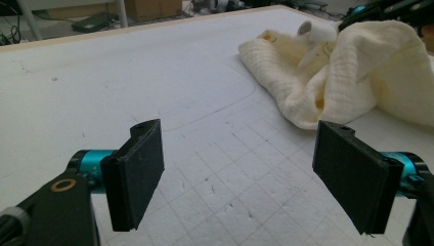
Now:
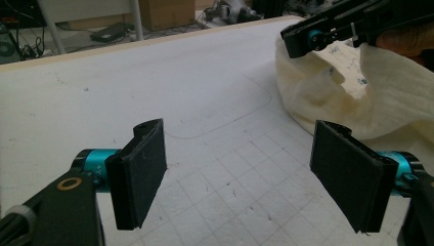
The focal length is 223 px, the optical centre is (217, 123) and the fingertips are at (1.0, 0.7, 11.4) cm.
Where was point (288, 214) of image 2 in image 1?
[269, 211]
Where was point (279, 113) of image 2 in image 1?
[263, 104]
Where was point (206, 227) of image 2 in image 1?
[180, 227]
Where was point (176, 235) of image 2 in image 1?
[147, 237]
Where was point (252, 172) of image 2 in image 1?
[233, 166]
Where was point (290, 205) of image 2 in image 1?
[272, 201]
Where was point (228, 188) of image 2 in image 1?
[207, 183]
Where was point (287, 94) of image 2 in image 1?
[274, 87]
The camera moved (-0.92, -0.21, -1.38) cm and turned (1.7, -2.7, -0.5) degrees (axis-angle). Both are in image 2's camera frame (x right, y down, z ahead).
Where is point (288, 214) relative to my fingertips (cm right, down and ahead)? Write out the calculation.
Match in image 1: (269, 211)
Lens distortion: small
Without the rotation = (269, 211) rotated by (-1.7, 2.7, 0.5) degrees = (280, 220)
Parallax in x = 280 - 288 = -8 px, too small to triangulate
Depth ≈ 15.9 cm
Right of the camera = (x - centre x) * depth / focal length = (288 - 217) * 15.9 / 223 = 5.1 cm
Down from the camera = (y - centre y) * depth / focal length = (214 - 123) * 15.9 / 223 = 6.5 cm
Offset = (right, down, depth) - fingertips = (5.1, 6.5, 15.9) - (1.0, 0.7, 11.4) = (4.1, 5.8, 4.5) cm
Is that point where the fingertips would close? no
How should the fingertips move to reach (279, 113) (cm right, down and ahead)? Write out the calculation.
Match in image 1: (263, 104)
Lens distortion: small
Without the rotation = (263, 104) rotated by (-1.7, 2.7, 0.5) degrees = (274, 111)
Parallax in x = 274 - 279 = -5 px, too small to triangulate
Depth ≈ 25.1 cm
Right of the camera = (x - centre x) * depth / focal length = (279 - 217) * 25.1 / 223 = 7.0 cm
Down from the camera = (y - centre y) * depth / focal length = (113 - 123) * 25.1 / 223 = -1.1 cm
Offset = (right, down, depth) - fingertips = (7.0, -1.1, 25.1) - (1.0, 0.7, 11.4) = (6.0, -1.8, 13.7) cm
Is that point where the fingertips would close? no
